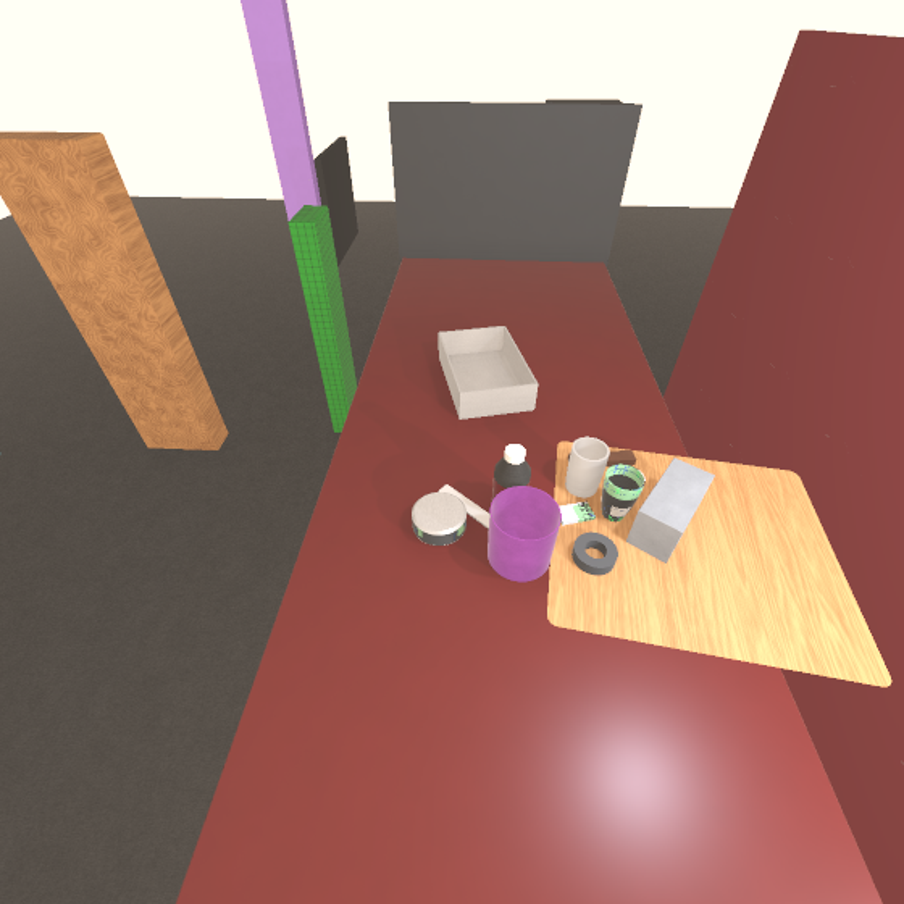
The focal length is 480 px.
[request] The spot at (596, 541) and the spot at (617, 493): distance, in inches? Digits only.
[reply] 3
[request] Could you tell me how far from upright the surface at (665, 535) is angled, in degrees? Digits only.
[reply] 1
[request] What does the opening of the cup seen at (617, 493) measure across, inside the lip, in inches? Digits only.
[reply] 2
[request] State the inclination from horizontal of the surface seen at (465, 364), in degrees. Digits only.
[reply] 0
